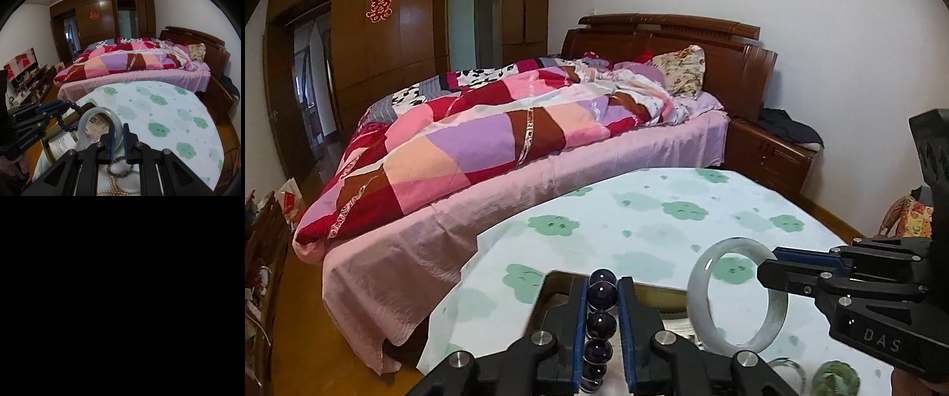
What distance separates the round table at pixel x=165, y=114 from the camera? 10.3 in.
Depth-wise, which is further back, the spot at x=106, y=162 or the box at pixel x=62, y=140? The box at pixel x=62, y=140.
What's the distance to the patchwork quilt at pixel x=127, y=60 from the camera position? 30.0 in.
